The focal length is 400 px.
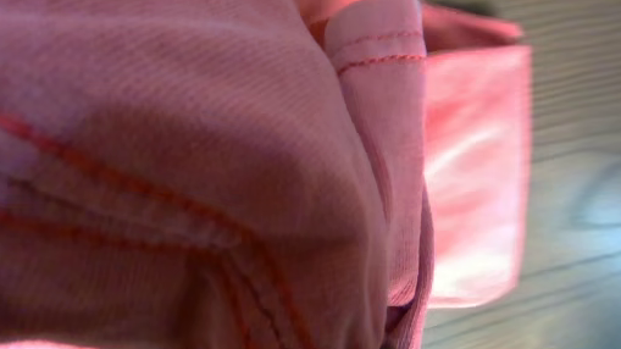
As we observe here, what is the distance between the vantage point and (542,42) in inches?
8.60

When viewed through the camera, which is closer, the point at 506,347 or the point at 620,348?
the point at 506,347

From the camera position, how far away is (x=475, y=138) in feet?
0.721

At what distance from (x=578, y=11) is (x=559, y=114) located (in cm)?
5.8

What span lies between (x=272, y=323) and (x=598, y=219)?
276 mm

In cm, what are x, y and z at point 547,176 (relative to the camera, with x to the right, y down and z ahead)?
(14.7, 0.1, 24.0)

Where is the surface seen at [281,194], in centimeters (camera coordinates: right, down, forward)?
(-0.6, 0.4, 8.0)

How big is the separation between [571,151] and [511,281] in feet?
0.295

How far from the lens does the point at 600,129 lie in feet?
0.797

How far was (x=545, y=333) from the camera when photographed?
10.70 inches

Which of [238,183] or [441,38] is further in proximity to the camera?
[441,38]

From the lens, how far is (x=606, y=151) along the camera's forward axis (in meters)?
0.248

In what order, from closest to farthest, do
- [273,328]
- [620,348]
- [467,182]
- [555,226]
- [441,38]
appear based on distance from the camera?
[273,328]
[441,38]
[467,182]
[555,226]
[620,348]

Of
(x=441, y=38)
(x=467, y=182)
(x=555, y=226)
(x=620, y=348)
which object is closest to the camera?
(x=441, y=38)

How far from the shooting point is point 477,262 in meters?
0.238

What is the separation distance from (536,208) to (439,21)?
0.133 meters

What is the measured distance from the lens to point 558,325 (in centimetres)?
27.3

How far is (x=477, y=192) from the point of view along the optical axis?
230mm

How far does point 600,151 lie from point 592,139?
0.040 feet

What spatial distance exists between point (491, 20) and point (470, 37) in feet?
0.056

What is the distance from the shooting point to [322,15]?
18.3 cm

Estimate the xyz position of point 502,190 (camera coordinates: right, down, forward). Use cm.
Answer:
(11.4, 1.0, 23.2)

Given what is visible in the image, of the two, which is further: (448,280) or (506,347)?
(506,347)
